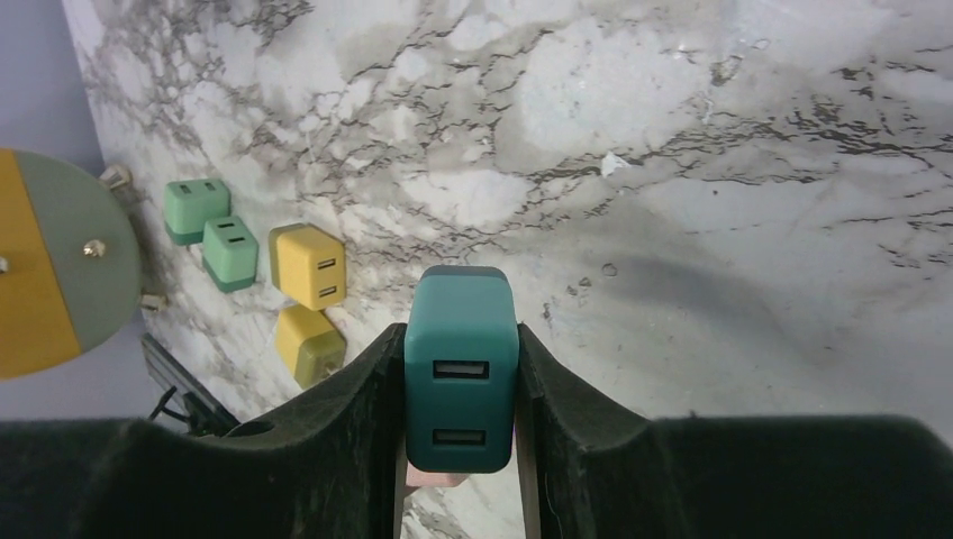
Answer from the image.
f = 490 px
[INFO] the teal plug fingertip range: 3.8 centimeters.
